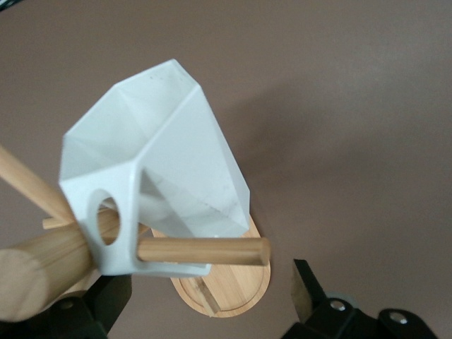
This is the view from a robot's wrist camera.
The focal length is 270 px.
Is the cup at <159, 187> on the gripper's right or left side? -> Left.
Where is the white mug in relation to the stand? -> The white mug is hanging by its handle on a peg of the stand.
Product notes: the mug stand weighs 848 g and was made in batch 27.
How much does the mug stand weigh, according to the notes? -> According to the notes, the mug stand weighs 848 g.
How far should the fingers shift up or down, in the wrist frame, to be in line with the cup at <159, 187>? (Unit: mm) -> Up 59mm.
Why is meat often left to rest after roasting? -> Resting lets the juices settle back through the meat, so less runs out when it is carved.
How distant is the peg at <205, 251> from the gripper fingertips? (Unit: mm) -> 69mm.
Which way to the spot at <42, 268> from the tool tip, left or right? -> Left.
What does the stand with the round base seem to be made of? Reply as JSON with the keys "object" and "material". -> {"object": "stand", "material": "wood"}
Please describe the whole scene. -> A white mug with flat, angled sides hangs on a wooden mug stand with a round base. The stand is on a plain brownish-grey surface, with a soft shadow to the right. Parts of a black gripper show at the bottom left and bottom right.
